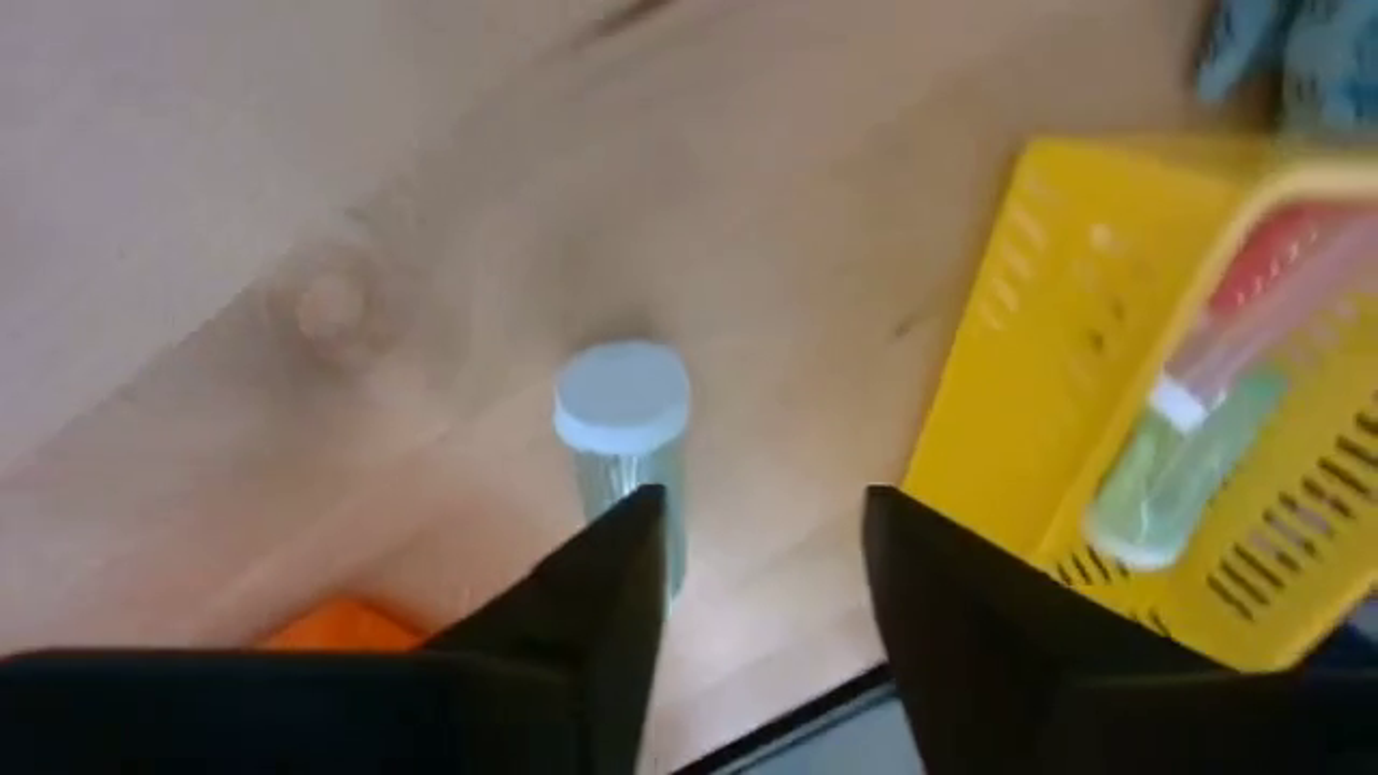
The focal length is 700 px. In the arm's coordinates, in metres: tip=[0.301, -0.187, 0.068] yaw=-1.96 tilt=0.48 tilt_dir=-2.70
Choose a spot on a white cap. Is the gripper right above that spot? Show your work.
White cap: pixel (625, 379)
Where the gripper would land: (631, 305)
Error right in the image ≈ -0.007 m
Error up in the image ≈ -0.008 m
Image right, in the arm's axes = (cos(yaw), sin(yaw)) = (cos(-1.96), sin(-1.96)) = (-0.379, -0.925)
Image up, in the arm's axes = (-sin(yaw), cos(yaw)) = (0.925, -0.379)
Move = error right × image right + error up × image up = -0.007 × (-0.379, -0.925) + (-0.008) × (0.925, -0.379) = (-0.005, 0.010) m
Target = tip + move = (0.301, -0.187) + (-0.005, 0.010) = (0.296, -0.177) m
Length of the move = √((-0.005)² + 0.010²) = 0.011 m
Lined up (within 0.02 m)? 0.011 < 0.02, so yes
